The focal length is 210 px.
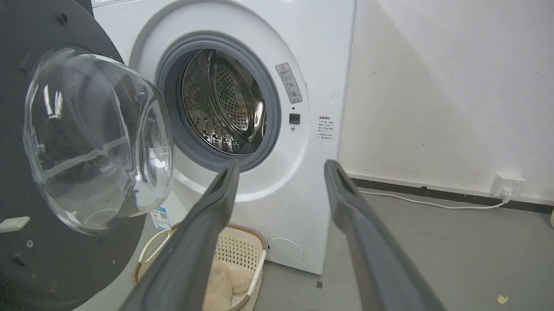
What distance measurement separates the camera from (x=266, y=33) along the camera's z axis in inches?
15.60

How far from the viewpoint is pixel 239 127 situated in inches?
36.70

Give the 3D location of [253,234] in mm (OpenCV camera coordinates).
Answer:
(-60, 229, 598)

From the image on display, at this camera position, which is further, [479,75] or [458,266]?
[479,75]

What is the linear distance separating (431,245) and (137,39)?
1.08 meters

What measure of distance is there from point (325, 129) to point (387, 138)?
615mm

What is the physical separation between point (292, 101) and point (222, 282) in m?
0.47

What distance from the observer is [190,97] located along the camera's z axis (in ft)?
2.11

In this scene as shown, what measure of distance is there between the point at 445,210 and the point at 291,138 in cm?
84.5

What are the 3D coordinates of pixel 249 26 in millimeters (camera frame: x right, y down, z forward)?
(-48, -244, 402)

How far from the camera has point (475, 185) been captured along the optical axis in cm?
86.5

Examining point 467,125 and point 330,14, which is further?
point 467,125

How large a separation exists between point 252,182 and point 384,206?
0.67 m

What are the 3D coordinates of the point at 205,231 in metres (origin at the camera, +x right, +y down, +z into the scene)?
(-0.024, 0.027, 0.073)

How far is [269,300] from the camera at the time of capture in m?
0.58

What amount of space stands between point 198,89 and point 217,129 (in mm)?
193

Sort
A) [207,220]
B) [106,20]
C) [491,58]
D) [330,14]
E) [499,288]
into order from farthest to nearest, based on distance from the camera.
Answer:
1. [491,58]
2. [499,288]
3. [106,20]
4. [330,14]
5. [207,220]

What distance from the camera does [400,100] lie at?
82.5 cm

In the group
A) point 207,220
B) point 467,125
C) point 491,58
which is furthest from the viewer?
point 467,125

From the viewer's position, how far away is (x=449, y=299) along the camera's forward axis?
54.8cm

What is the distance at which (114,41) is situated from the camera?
50.2cm

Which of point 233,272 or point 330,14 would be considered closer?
point 330,14

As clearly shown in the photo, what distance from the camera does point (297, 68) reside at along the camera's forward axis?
404mm
